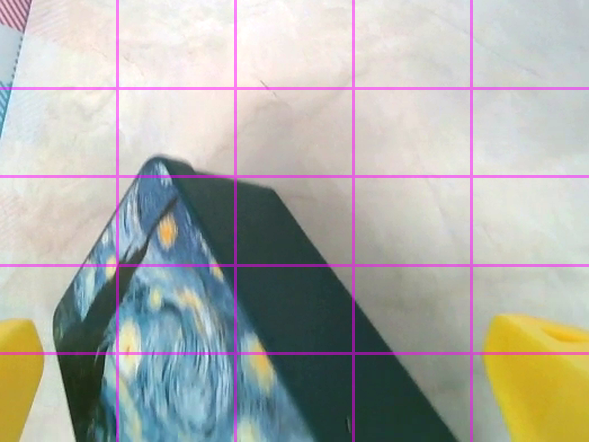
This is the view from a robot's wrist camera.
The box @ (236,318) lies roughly 57 mm from the fingertips.
